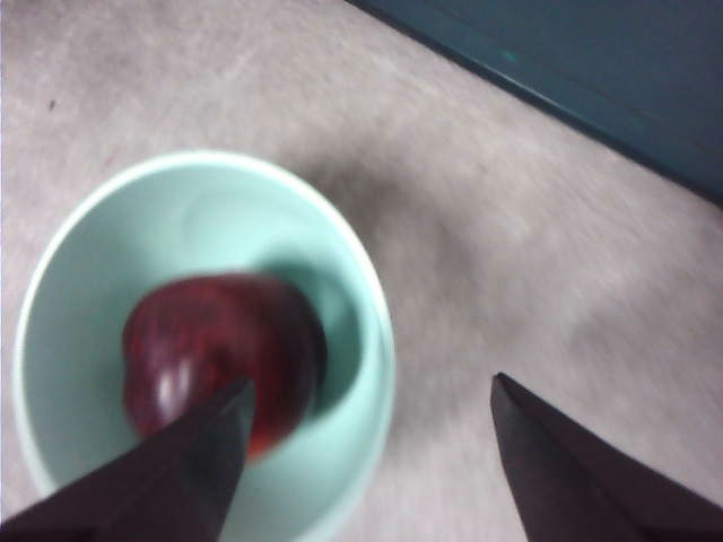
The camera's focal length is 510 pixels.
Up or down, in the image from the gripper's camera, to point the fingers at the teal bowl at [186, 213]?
Move up in the image.
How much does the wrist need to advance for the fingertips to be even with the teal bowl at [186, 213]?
7.2 centimeters in the pointing direction.
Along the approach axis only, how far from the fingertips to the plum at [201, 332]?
2.4 centimeters from the fingertips.
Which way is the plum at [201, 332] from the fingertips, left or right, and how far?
Looks like 4.9 centimeters to the left.
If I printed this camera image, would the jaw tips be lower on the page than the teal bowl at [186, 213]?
Yes.
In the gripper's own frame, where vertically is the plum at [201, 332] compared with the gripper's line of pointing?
Offset is 0.3 centimeters up.
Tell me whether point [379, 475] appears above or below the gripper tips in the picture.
Point [379, 475] appears below the gripper tips in the picture.
